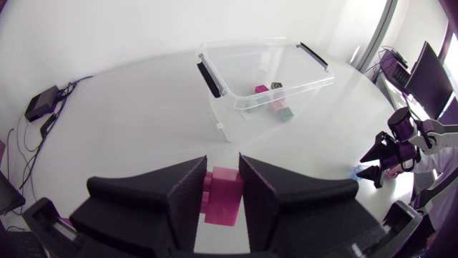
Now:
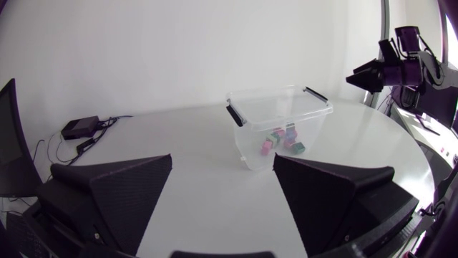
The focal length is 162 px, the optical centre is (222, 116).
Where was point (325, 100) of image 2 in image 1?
[325, 65]
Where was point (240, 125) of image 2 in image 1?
[218, 95]
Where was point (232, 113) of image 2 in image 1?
[206, 77]
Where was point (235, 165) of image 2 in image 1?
[210, 136]
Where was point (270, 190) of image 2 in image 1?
hidden
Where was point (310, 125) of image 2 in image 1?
[305, 95]
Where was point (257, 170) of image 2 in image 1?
[237, 141]
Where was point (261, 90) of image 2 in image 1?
[244, 42]
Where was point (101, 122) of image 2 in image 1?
[60, 91]
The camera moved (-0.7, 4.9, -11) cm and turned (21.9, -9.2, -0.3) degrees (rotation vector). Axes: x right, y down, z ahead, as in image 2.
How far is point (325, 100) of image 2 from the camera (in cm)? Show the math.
Match in image 1: (325, 65)
Lens distortion: too large to triangulate
Depth by eye ≈ 41.5 cm
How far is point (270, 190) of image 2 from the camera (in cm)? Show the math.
Match in image 1: hidden, so can't triangulate
Depth by eye ≈ 37.7 cm
